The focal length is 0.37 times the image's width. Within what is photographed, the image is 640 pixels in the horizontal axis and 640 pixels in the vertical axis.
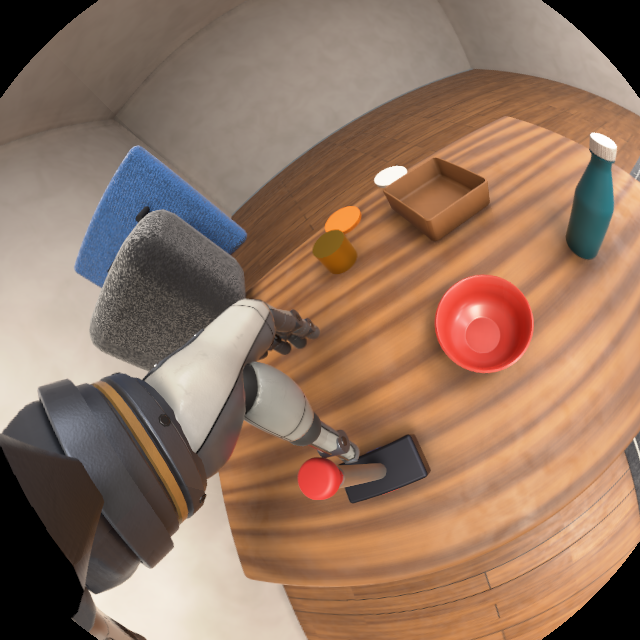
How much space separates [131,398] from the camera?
49 mm

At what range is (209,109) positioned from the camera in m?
2.28

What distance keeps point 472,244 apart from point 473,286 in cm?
10.6

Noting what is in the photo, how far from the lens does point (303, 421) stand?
0.11 meters

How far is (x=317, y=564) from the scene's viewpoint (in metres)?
0.20

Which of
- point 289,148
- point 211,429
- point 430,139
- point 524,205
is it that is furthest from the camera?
point 289,148

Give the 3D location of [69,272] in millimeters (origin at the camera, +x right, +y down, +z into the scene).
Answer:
(-1505, -285, 805)

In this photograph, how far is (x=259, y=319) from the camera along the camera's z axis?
122 mm

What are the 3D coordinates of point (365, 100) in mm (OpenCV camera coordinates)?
(791, -3816, 2752)

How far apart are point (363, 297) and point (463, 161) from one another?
38.6 cm

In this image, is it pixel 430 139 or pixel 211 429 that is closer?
pixel 211 429

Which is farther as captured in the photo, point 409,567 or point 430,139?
point 430,139

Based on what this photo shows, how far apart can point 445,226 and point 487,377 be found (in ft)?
0.74

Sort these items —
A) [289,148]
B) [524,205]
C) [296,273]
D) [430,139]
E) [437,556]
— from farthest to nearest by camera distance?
[289,148] → [430,139] → [296,273] → [524,205] → [437,556]

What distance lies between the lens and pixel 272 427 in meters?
0.10

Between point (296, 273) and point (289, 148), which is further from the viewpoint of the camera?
point (289, 148)

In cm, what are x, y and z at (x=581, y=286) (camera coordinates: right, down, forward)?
(33.6, -4.3, 16.2)

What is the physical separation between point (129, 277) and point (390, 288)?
44.5 centimetres

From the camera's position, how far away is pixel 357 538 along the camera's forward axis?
200 mm

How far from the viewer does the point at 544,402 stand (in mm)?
158

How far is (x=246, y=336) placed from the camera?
0.10 metres

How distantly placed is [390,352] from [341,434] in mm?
179

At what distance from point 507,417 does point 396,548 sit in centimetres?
19.8
